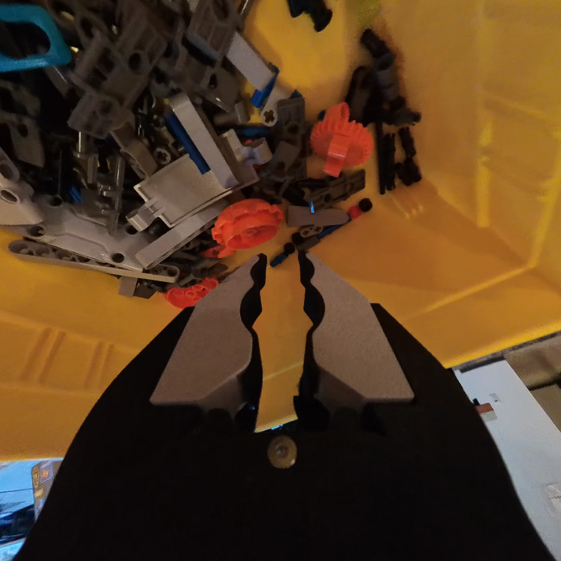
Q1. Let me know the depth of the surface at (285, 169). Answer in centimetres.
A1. Somewhere near 12 centimetres.

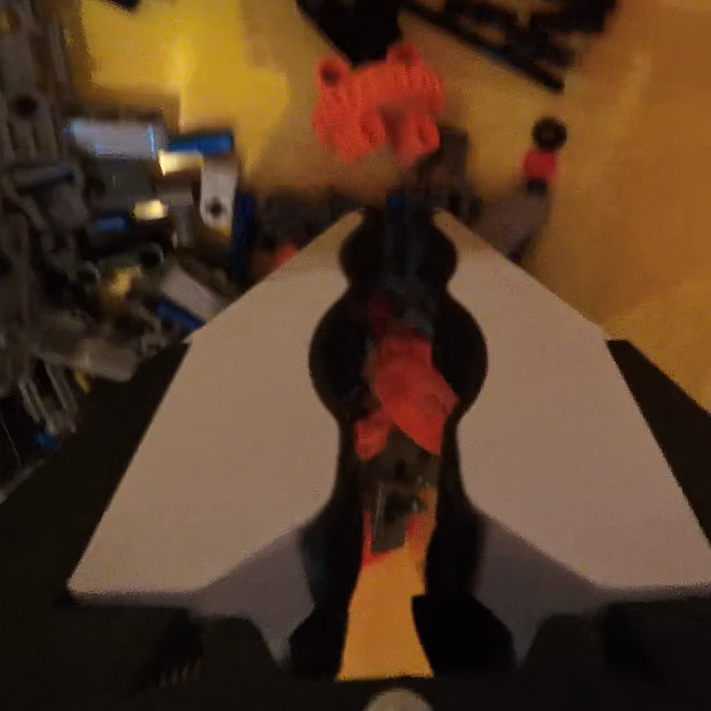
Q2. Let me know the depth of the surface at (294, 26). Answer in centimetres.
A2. Somewhere near 14 centimetres.

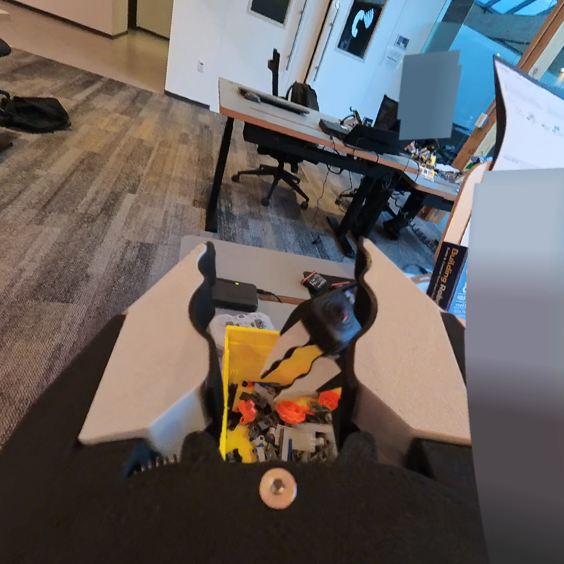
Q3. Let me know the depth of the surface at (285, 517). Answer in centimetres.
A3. Somewhere near 5 centimetres.

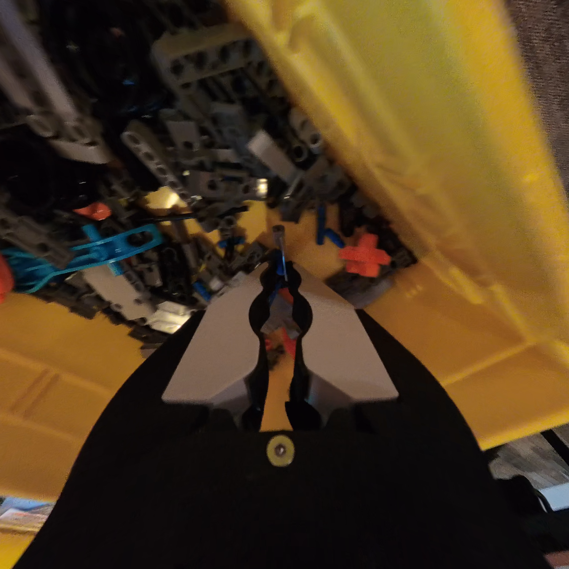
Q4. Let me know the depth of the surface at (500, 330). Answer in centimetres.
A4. Somewhere near 11 centimetres.

